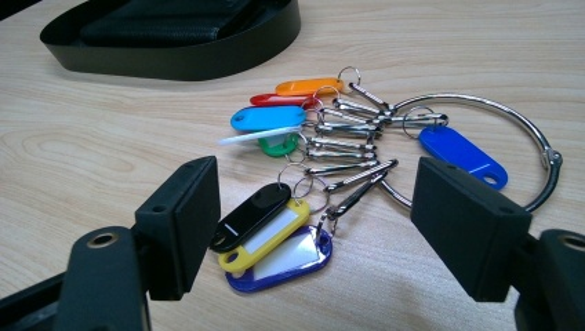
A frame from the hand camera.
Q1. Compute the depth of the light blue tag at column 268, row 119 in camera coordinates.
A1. 18.1 centimetres

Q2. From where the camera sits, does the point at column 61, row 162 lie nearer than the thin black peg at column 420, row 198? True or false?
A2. thin black peg not visible

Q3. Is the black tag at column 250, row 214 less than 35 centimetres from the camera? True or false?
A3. true

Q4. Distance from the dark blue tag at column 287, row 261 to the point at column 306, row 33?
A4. 21.5 centimetres

